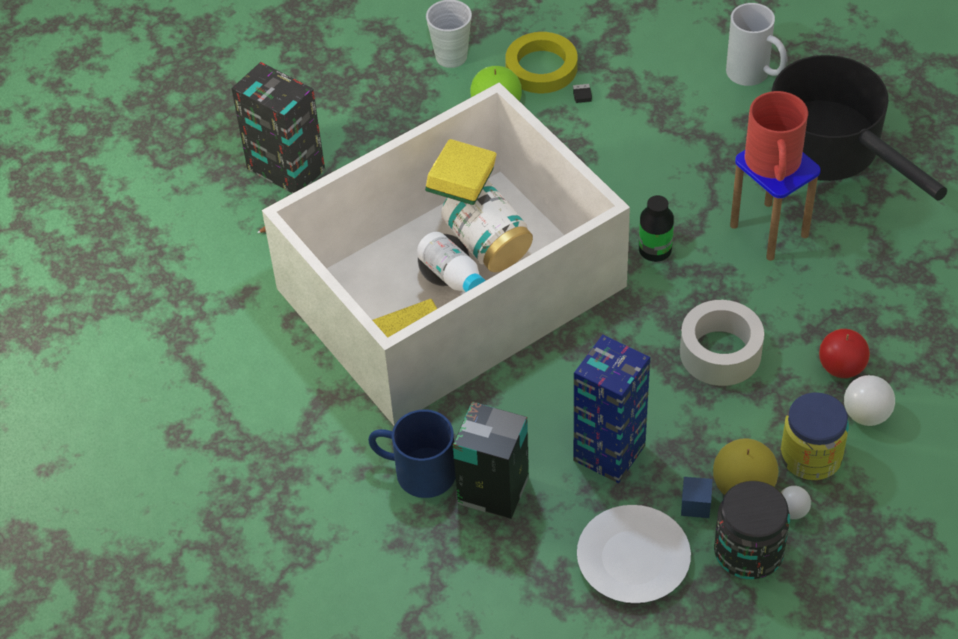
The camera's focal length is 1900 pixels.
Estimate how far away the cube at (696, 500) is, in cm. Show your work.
Real span ≈ 4.9 cm
Edge pixels: (695, 516), (698, 478)
Apparent span = √((698 - 695)² + (516 - 478)²) = 38 px
Distance = focal length × real span / apparent span = 1900 × 4.9 / 38 = 245.0 cm
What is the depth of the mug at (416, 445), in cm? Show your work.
Real span ≈ 11.3 cm
Edge pixels: (401, 417), (441, 493)
Apparent span = √((441 - 401)² + (493 - 417)²) = 86 px
Distance = focal length × real span / apparent span = 1900 × 11.3 / 86 = 249.7 cm
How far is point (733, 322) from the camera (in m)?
2.629
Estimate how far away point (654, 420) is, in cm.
256.4
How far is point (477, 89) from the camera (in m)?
2.880
